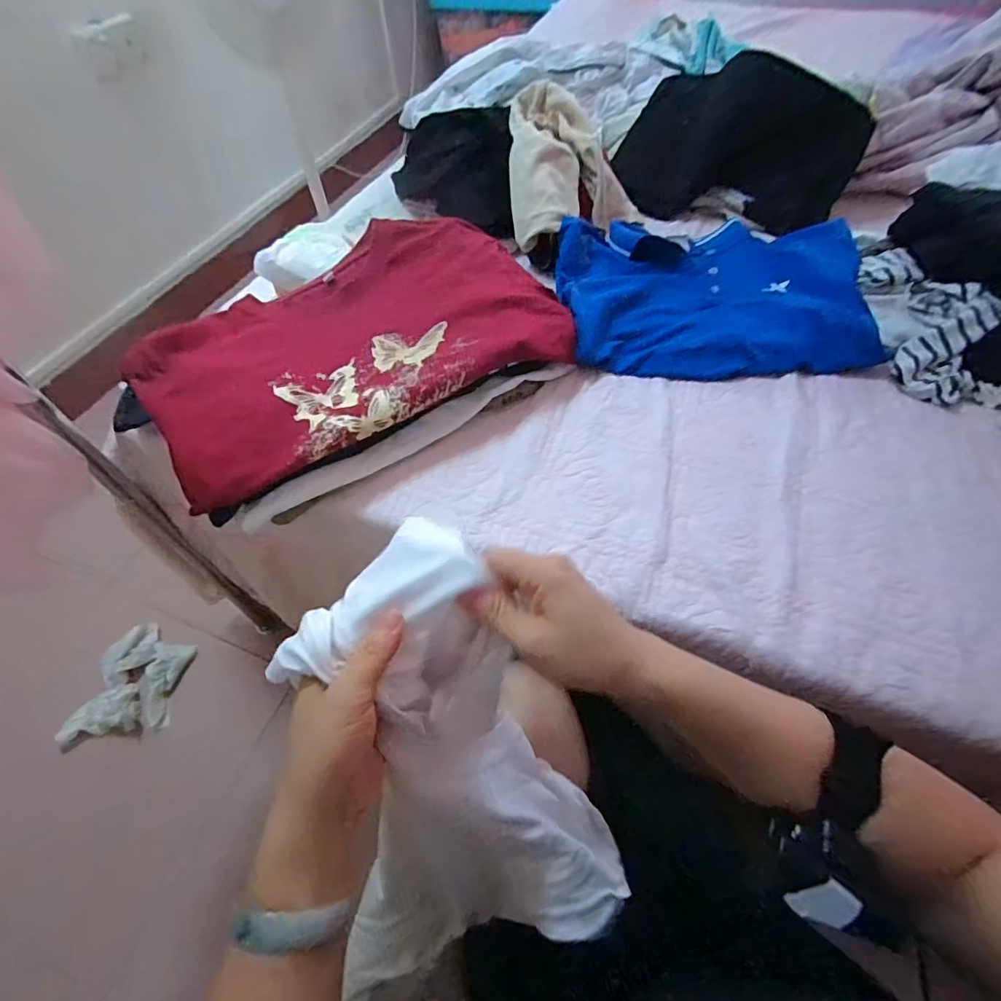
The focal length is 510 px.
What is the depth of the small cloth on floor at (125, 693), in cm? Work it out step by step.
Edge pixels: (142, 624), (65, 753)
True span ≈ 27.4 cm
Apparent span = √((142 − 65)² + (753 − 624)²) = 150 px
Distance from the camera = focal length × true span / apparent span = 510 × 27.4 / 150 = 93.2 cm
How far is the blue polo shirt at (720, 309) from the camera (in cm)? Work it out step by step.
Edge pixels: (560, 299), (865, 301)
True span ≈ 38.0 cm
Apparent span = √((865 − 560)² + (301 − 299)²) = 305 px
Distance from the camera = focal length × true span / apparent span = 510 × 38.0 / 305 = 63.5 cm
